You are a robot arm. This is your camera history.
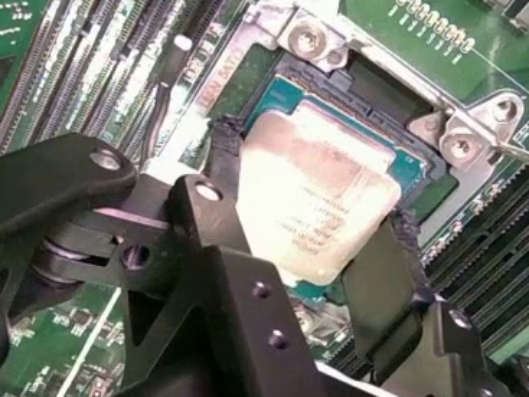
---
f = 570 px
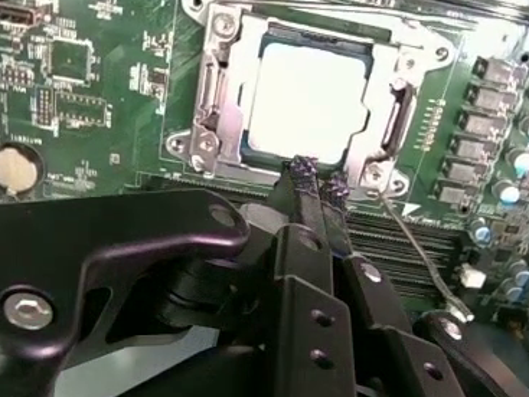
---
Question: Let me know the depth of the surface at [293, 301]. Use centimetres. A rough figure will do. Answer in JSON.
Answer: {"value_cm": 9}

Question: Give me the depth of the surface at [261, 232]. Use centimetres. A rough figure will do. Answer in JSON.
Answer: {"value_cm": 12}

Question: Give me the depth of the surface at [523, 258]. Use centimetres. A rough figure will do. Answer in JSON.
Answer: {"value_cm": 26}

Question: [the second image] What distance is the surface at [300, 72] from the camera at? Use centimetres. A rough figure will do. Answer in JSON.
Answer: {"value_cm": 22}

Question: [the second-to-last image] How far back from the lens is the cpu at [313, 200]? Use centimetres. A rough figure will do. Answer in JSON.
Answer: {"value_cm": 14}

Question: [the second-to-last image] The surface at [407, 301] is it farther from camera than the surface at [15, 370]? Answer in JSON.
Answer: {"value": false}

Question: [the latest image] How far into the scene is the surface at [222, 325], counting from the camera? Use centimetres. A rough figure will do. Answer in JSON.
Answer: {"value_cm": 11}

